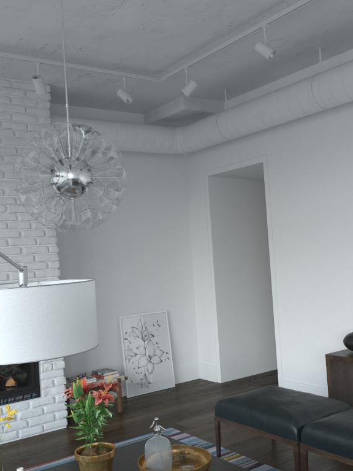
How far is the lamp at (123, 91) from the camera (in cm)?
483.3
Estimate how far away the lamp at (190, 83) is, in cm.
472.9
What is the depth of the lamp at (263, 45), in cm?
394.9
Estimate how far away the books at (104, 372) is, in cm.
557.6
